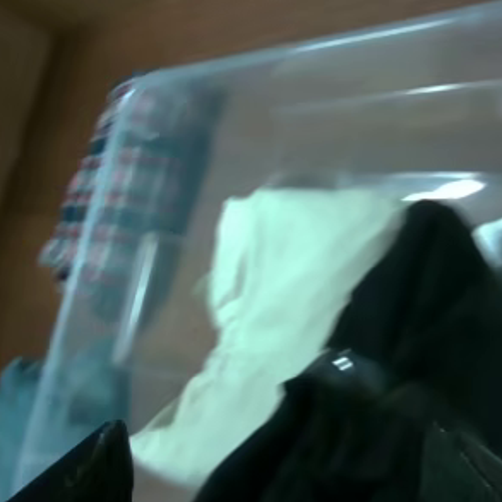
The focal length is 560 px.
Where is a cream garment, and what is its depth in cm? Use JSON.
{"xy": [302, 237], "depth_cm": 31.0}
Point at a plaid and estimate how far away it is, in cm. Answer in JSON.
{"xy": [161, 115], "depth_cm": 36.2}
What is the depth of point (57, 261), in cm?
52.4
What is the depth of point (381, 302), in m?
0.199
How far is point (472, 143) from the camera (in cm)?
31.2
